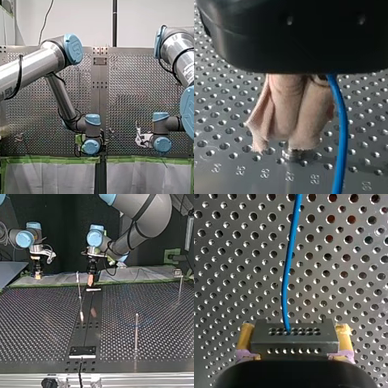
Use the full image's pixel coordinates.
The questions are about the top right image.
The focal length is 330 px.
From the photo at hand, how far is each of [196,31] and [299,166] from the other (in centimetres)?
28.0

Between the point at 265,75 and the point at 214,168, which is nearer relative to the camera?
the point at 214,168

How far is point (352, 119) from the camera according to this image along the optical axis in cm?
32.3

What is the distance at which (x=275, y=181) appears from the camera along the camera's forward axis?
0.841 ft

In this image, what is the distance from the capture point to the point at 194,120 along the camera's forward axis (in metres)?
0.309

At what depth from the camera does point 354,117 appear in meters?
0.325

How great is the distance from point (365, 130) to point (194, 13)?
13.25 inches

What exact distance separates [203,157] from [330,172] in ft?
0.347

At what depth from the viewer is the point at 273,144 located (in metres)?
0.288

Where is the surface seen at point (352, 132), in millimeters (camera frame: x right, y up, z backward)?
(57, -33, -307)

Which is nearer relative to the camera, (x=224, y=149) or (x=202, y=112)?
(x=224, y=149)

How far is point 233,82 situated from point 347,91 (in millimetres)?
124

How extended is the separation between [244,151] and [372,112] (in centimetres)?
13.4

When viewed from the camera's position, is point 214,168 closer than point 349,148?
Yes

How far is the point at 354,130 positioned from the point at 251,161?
0.102m

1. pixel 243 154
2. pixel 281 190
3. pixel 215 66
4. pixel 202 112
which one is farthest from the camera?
pixel 215 66

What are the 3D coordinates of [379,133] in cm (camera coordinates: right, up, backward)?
(8.2, -3.4, -30.9)

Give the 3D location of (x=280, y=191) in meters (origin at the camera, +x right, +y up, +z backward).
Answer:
(-0.008, -0.071, -0.249)

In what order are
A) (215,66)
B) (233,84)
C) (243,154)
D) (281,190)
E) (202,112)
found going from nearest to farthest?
(281,190), (243,154), (202,112), (233,84), (215,66)

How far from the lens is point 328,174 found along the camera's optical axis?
26.5cm

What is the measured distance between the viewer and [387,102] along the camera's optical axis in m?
0.346

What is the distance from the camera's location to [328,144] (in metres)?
0.292

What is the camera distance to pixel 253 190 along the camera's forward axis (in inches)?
9.79
